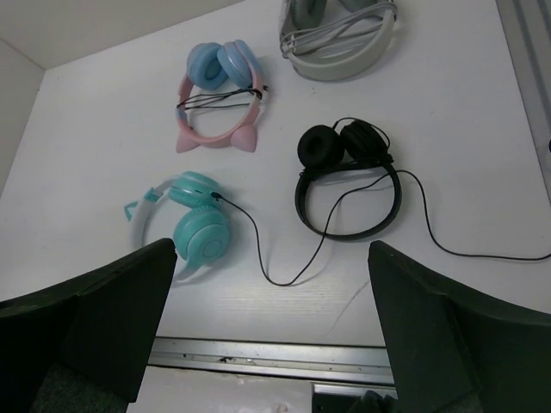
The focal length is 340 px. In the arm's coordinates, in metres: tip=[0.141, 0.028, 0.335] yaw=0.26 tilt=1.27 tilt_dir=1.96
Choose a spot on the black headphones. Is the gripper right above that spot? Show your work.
Black headphones: pixel (320, 148)
Going straight down, the gripper lands at: (377, 305)
Error right in the picture ≈ -0.054 m
Error up in the picture ≈ 0.218 m
Picture right, in the arm's axes = (cos(yaw), sin(yaw)) = (cos(0.26), sin(0.26)) = (0.966, 0.257)
Picture up, in the arm's axes = (-sin(yaw), cos(yaw)) = (-0.257, 0.966)
Move = error right × picture right + error up × picture up = -0.054 × (0.966, 0.257) + 0.218 × (-0.257, 0.966) = (-0.108, 0.197) m
New position = tip + move = (0.141, 0.028) + (-0.108, 0.197) = (0.033, 0.225) m
Length of the move = √((-0.108)² + 0.197²) = 0.225 m
Lined up (within 0.02 m)? 0.225 ≥ 0.02, so no
